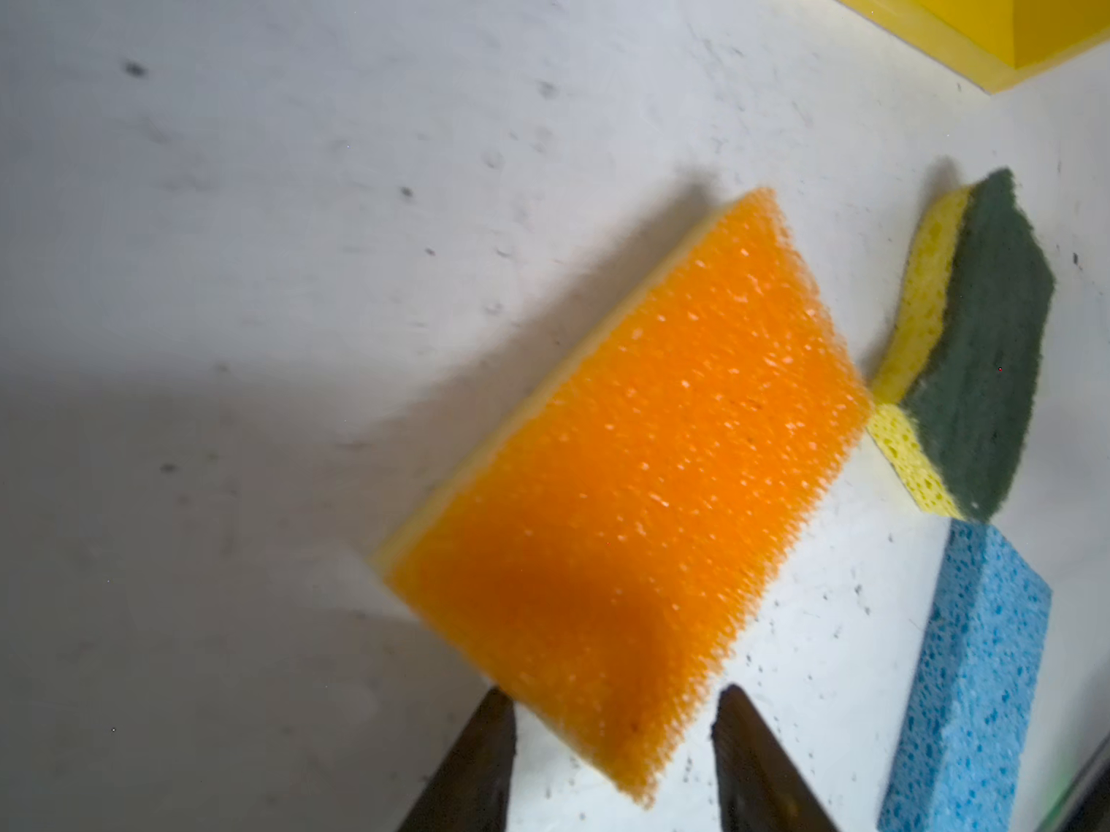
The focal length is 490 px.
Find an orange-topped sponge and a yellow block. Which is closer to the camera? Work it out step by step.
Orange-topped sponge: pixel (589, 560), depth ≈ 9.5 cm
Yellow block: pixel (998, 41), depth ≈ 20.3 cm
Comparison: 9.5 < 20.3
Answer: orange-topped sponge
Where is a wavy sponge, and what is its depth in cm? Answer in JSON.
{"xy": [954, 381], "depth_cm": 16.5}
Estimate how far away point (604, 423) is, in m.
0.098
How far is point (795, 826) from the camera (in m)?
0.063
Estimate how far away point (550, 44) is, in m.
0.110
